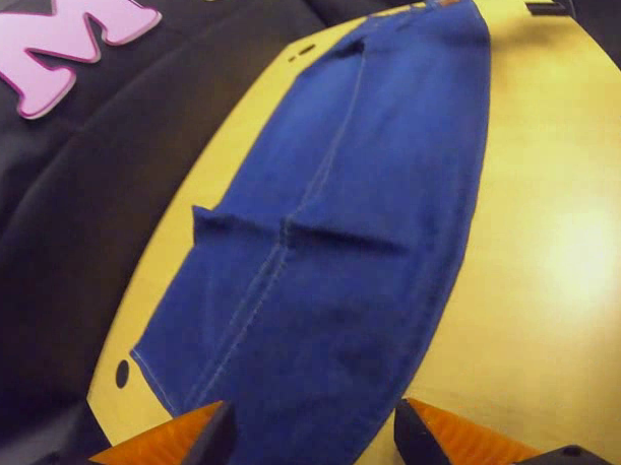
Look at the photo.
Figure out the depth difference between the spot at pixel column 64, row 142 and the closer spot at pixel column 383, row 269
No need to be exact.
The gap is 0.15 m.
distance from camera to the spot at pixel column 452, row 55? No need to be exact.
That's 0.35 m.
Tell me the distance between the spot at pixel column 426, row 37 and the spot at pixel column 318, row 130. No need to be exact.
Looks like 0.28 m.
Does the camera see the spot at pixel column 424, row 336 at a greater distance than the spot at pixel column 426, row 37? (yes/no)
no
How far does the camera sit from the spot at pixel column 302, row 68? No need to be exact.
0.65 m or so.
